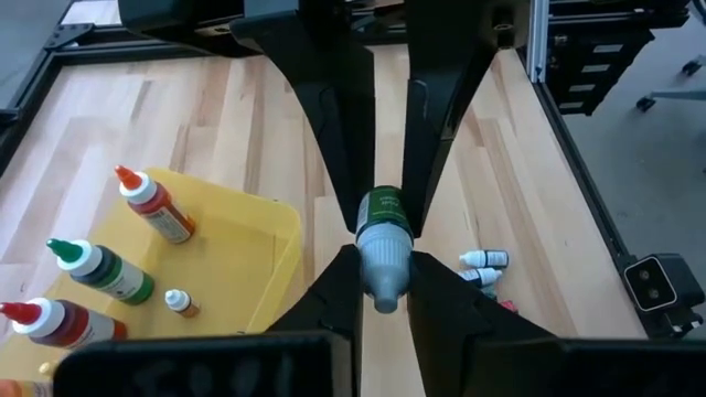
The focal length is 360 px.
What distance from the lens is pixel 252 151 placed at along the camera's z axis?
1.532 ft

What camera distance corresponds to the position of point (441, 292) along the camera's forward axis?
76mm

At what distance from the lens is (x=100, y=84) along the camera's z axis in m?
0.540

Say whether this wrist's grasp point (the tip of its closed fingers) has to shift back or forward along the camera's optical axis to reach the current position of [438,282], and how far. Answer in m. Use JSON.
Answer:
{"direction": "back", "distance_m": 0.029}

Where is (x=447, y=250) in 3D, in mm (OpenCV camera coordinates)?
(99, 53, 388)

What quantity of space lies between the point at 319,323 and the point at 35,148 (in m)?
0.604

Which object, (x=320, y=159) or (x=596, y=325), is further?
(x=320, y=159)

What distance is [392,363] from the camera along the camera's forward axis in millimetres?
332

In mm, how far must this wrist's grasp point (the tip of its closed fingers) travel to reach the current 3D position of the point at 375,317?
263

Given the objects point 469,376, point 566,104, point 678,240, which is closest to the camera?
point 469,376

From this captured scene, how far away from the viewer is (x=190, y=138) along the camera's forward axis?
1.577 feet

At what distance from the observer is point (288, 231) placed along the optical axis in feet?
1.273

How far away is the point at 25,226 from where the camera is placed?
1.366 ft

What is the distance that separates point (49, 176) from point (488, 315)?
0.572m

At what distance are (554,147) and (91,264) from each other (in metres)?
0.517

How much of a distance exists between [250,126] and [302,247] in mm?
199

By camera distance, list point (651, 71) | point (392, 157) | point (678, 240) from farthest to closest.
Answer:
1. point (651, 71)
2. point (678, 240)
3. point (392, 157)

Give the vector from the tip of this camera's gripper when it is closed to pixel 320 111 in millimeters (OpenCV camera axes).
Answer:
(-22, -49, 11)

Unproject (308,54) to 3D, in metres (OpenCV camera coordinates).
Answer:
(-0.015, -0.046, 0.111)

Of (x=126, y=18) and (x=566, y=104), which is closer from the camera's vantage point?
(x=126, y=18)

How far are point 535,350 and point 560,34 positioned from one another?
26.80 inches

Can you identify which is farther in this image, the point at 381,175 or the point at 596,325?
the point at 381,175

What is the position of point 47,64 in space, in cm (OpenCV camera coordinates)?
(-47.2, -21.0, 54.1)

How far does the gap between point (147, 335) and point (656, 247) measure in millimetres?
1598

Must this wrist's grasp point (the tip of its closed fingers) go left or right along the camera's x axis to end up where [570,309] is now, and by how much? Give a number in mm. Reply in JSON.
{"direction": "right", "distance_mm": 204}

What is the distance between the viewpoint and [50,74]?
54.1 centimetres

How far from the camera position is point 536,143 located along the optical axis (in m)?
0.461
